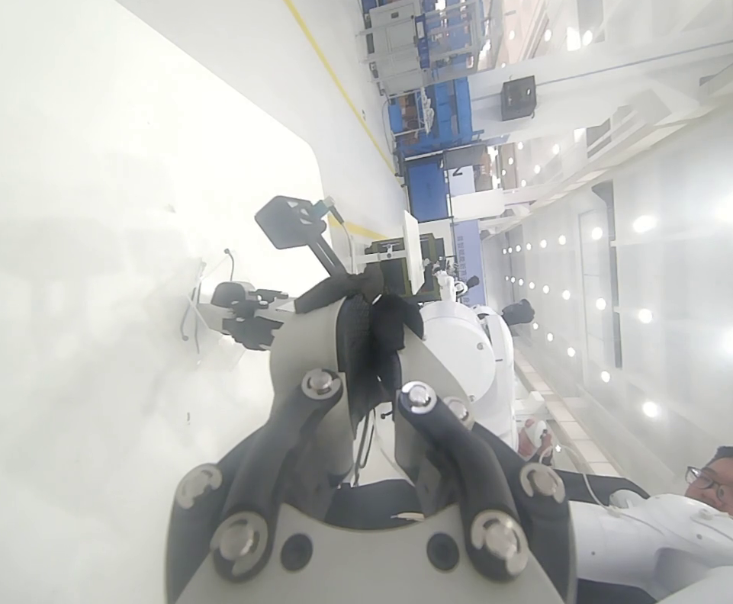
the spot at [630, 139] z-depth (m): 4.27
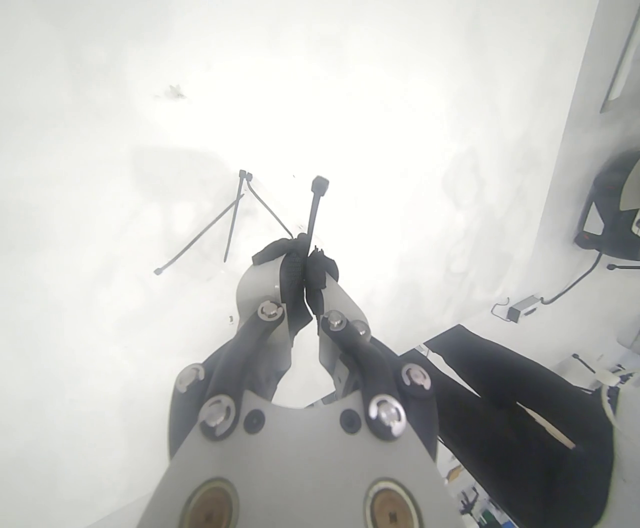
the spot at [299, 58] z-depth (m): 0.18
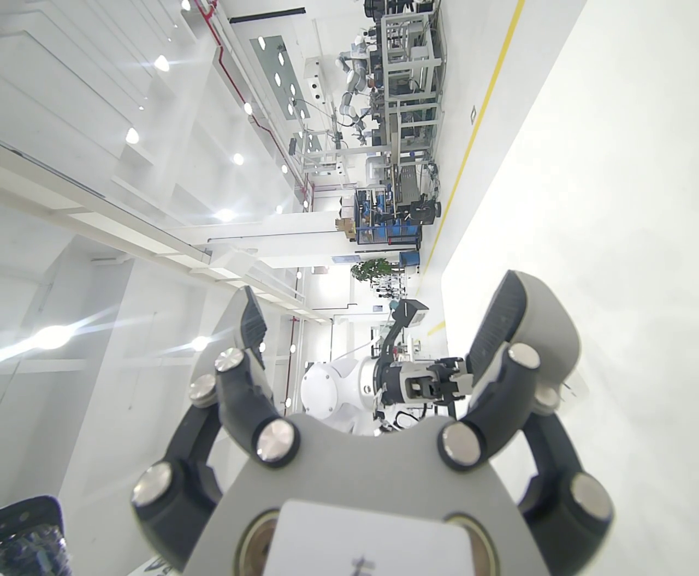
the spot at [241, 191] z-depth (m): 5.23
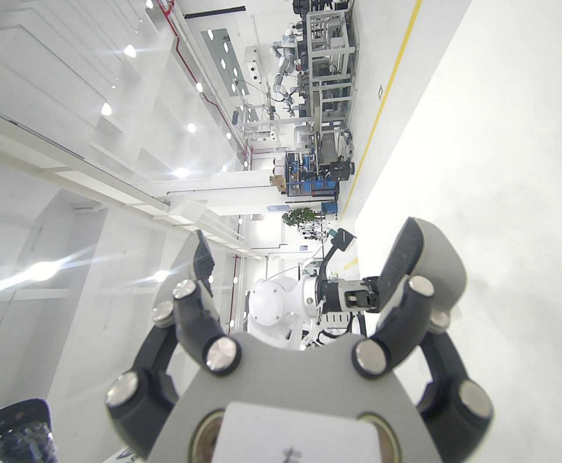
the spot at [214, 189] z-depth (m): 5.47
